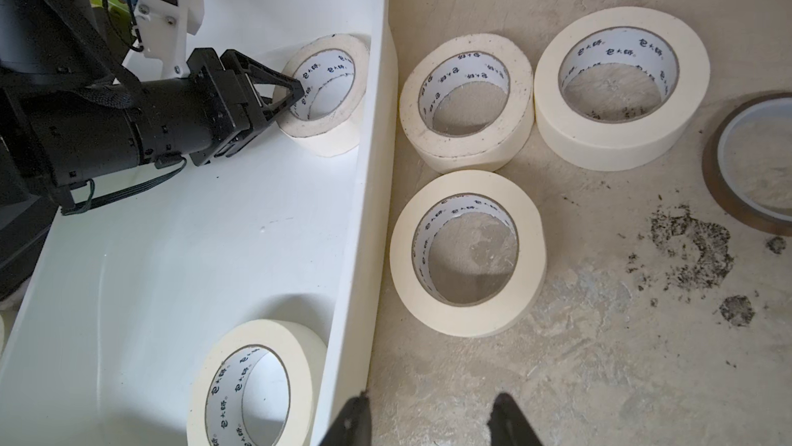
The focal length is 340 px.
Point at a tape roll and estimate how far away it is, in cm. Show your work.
Location: (640, 37)
Endpoints: (618, 8), (627, 168)
Apparent size = √((627 - 618)² + (168 - 8)²) = 160 px
True size ≈ 12.2 cm
Distance from the camera = focal length × true size / apparent size = 340 × 12.2 / 160 = 25.9 cm
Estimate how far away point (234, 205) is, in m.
0.38
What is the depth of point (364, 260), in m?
0.23
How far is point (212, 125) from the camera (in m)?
0.30
